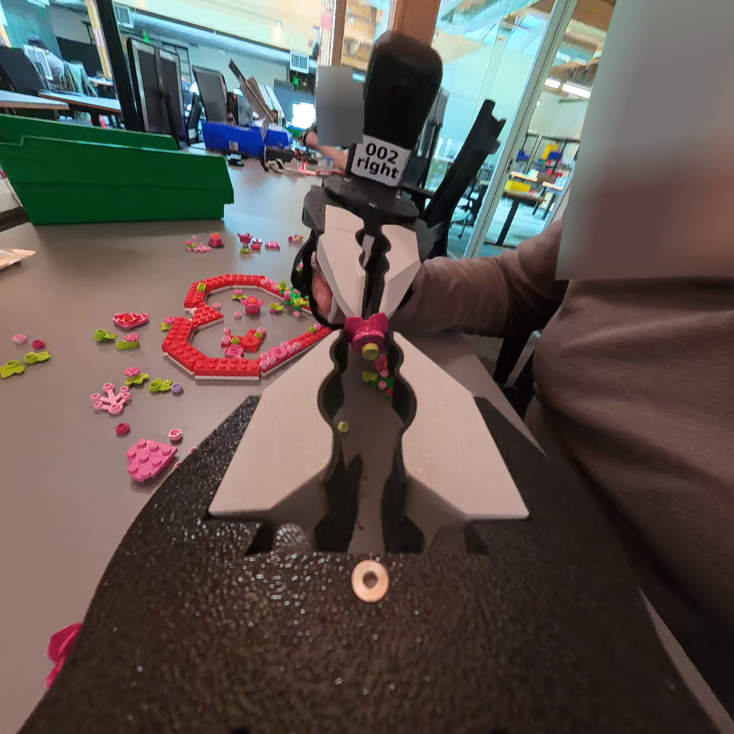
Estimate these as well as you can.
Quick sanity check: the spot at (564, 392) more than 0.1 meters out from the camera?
Yes
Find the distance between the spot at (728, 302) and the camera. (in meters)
About 0.181 meters from the camera.
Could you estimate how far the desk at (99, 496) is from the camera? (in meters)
Approximately 0.165 meters.
